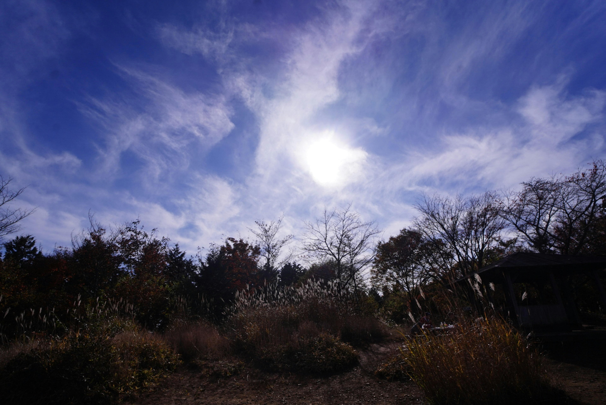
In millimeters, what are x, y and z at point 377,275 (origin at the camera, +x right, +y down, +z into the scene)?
(4763, 4662, 17750)

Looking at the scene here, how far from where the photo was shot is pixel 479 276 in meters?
3.72

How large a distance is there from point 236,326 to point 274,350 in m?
1.76

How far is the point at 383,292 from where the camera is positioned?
1725 centimetres

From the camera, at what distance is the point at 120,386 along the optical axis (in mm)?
4363

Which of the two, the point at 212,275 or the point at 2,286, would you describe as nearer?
the point at 2,286

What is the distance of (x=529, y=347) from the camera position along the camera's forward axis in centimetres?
368

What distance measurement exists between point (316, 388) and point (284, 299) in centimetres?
364

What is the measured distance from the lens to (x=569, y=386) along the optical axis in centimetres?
373

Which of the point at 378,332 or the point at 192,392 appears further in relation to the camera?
the point at 378,332

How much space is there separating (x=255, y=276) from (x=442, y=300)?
15.9 meters

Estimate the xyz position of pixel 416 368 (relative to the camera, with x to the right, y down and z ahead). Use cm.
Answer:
(138, 201, 338)

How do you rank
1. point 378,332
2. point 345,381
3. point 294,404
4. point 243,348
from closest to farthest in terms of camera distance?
point 294,404 < point 345,381 < point 243,348 < point 378,332

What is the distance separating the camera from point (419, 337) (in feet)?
11.9

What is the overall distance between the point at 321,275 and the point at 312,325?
11.5 metres

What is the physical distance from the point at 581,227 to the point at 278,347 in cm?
1550

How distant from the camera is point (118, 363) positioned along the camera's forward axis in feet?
15.0

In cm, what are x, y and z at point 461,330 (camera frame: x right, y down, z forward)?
(192, 156, 338)

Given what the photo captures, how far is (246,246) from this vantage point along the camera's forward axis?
19.5 metres

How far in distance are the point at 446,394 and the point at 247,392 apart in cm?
335

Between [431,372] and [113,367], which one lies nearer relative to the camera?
[431,372]

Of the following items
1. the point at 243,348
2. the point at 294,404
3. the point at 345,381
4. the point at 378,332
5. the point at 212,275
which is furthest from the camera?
the point at 212,275

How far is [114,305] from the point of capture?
21.8ft
